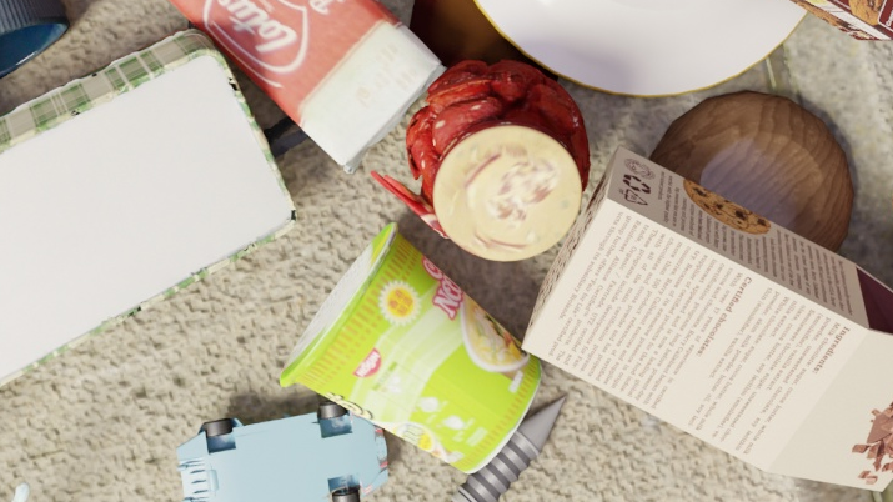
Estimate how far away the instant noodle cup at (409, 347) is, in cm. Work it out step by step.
Edge pixels: (328, 294), (515, 430)
Actual size ≈ 11.9 cm
Apparent size = √((515 − 328)² + (430 − 294)²) = 231 px
Focal length ≈ 1150 px
Depth = focal length × actual size ÷ apparent size = 1150 × 11.9 ÷ 231 = 59.2 cm
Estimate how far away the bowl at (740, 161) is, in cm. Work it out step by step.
Edge pixels: (664, 132), (850, 223)
Actual size ≈ 11.3 cm
Apparent size = √((850 − 664)² + (223 − 132)²) = 207 px
Depth = focal length × actual size ÷ apparent size = 1150 × 11.3 ÷ 207 = 62.8 cm
